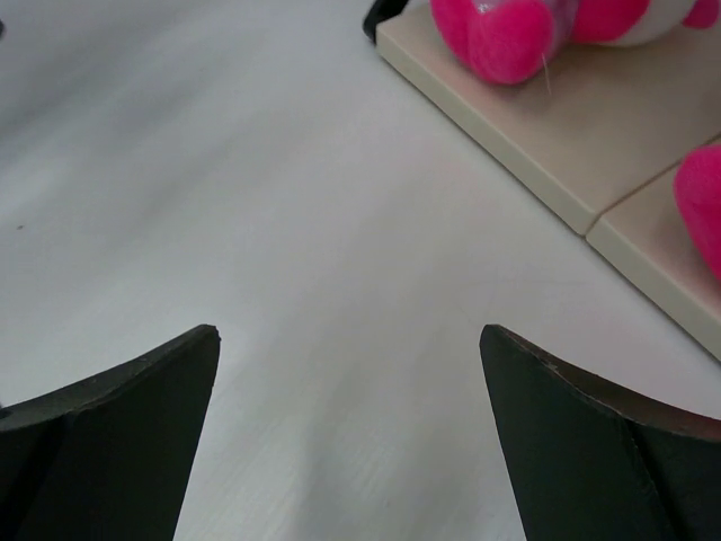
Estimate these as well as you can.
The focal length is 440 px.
Give me the range from the camera to the bottom board @ (563, 136). Tell me briefly.
Answer:
The camera is 28.0 cm from the bottom board @ (563, 136).
depth of the magenta toy @ (506, 34)
Tell me briefly.
Answer:
Its depth is about 24.7 cm.
Camera-to-spot at pixel (641, 215) range? Tell me briefly.
Answer:
I'd estimate 24.8 cm.
Would you say the spot at pixel (575, 197) lies more than 11 cm from where the camera is? Return a boolean.
Answer:
true
I need the depth offset of the spot at pixel (303, 135) relative to the spot at pixel (331, 311), please. Tell me briefly.
Answer:
Roughly 7.0 cm.
how far the spot at pixel (463, 218) from the bottom board @ (563, 136)
Tell me briefly.
Answer:
Looks like 8.1 cm.
Tell me the distance from the viewpoint to the spot at pixel (477, 97). Tell me briefly.
Answer:
Around 30.3 cm.
From this vantage point, how far off is the spot at pixel (463, 218)? Tell me briefly.
Answer:
Its depth is about 28.8 cm.
